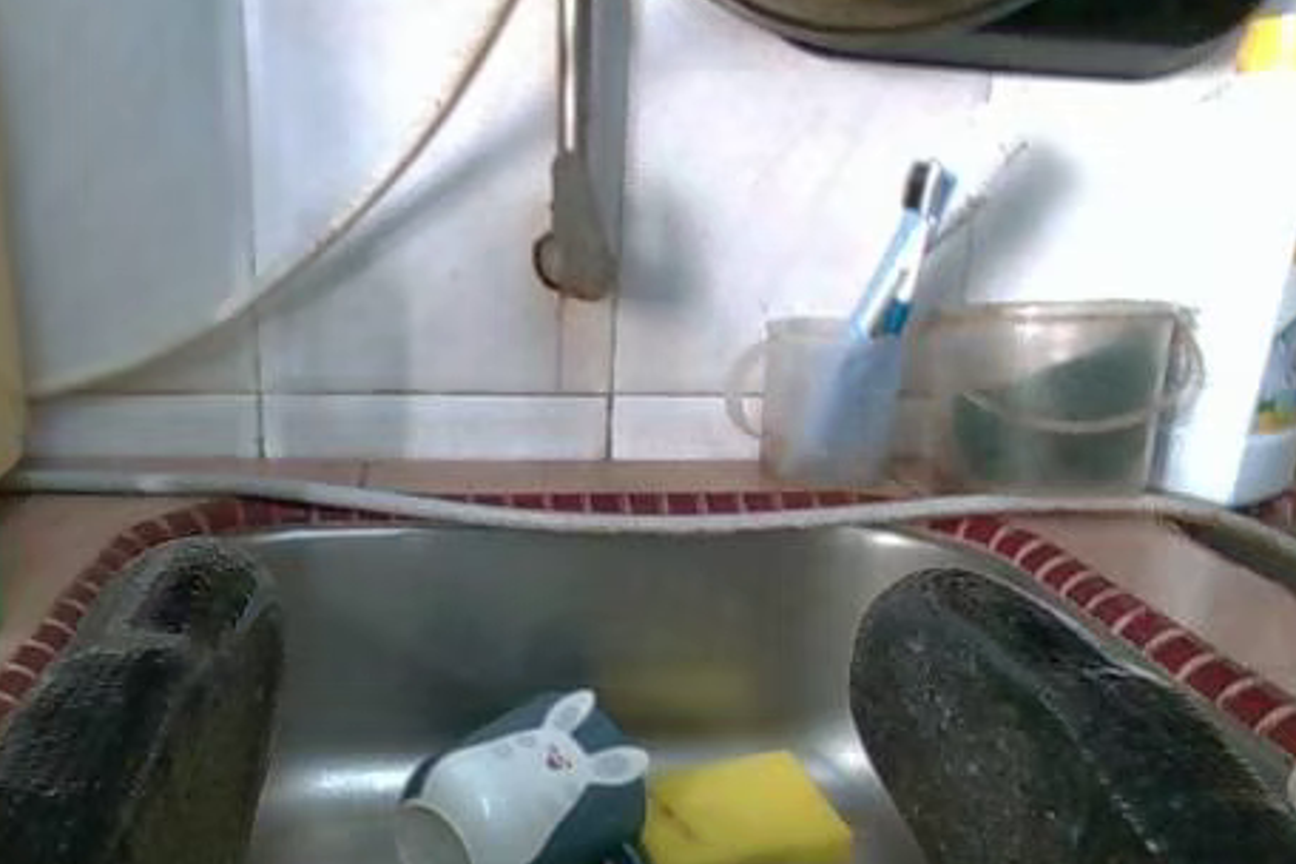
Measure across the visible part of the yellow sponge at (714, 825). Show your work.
Real span ~ 9.2 cm
Endpoints: (642, 837), (830, 808)
Span in pixels = sqrt((830 - 642)**2 + (837 - 808)**2) = 190 px
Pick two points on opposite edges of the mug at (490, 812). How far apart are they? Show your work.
Real span ~ 11.3 cm
Endpoints: (395, 817), (645, 806)
Span in pixels = sqrt((645 - 395)**2 + (817 - 806)**2) = 250 px
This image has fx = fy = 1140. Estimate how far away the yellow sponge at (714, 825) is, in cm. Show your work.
Distance from the camera = focal length * real span / span in pixels = 1140 * 9.2 / 190 = 55.2 cm
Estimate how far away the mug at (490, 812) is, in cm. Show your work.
Distance from the camera = focal length * real span / span in pixels = 1140 * 11.3 / 250 = 51.5 cm
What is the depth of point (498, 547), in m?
0.555
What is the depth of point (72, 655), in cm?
7.7
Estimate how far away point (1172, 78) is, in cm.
59.1
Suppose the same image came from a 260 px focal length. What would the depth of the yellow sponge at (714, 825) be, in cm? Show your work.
Distance from the camera = focal length * real span / span in pixels = 260 * 9.2 / 190 = 12.6 cm
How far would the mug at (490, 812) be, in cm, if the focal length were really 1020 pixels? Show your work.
Distance from the camera = focal length * real span / span in pixels = 1020 * 11.3 / 250 = 46.1 cm
